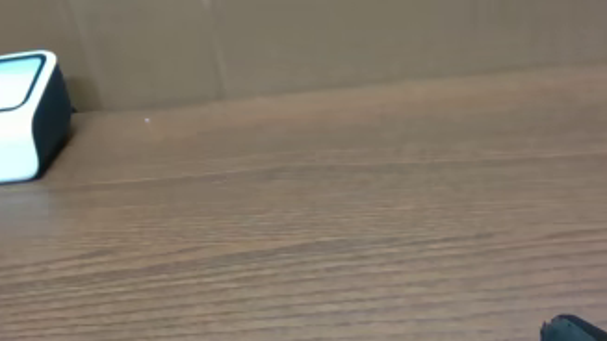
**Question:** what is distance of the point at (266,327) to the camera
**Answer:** 36 centimeters

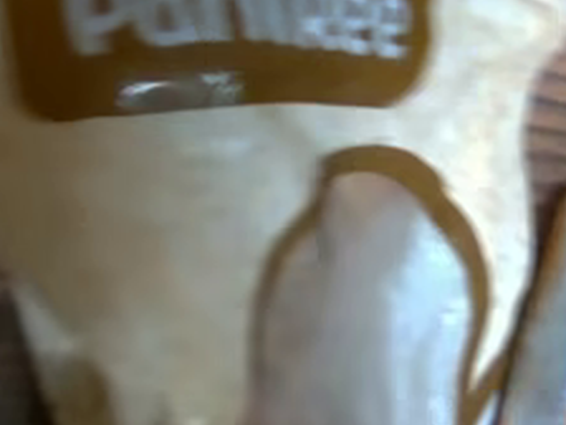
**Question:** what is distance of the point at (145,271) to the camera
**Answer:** 16 centimeters

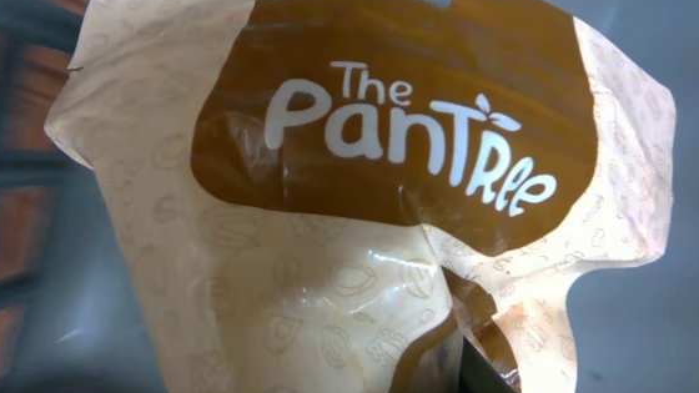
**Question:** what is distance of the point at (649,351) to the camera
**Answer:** 12 centimeters

